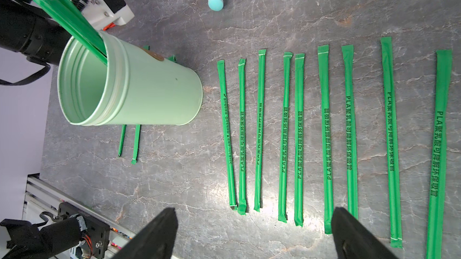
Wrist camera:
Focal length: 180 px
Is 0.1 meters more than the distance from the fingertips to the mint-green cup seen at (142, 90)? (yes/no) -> no
